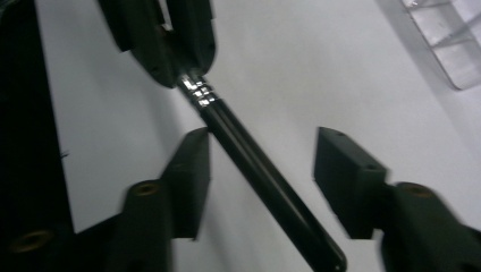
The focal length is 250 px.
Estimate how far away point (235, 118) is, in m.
0.098
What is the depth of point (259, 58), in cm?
17.9
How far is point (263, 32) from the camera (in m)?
0.187
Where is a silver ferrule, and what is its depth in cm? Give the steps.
Location: (195, 88)
Edges: (184, 74), (209, 104)
Size in pixels = √((209 − 184)² + (104 − 74)²) = 39 px
True size ≈ 1.6 cm
Depth = focal length × true size ÷ size in pixels = 250 × 1.6 ÷ 39 = 10.3 cm
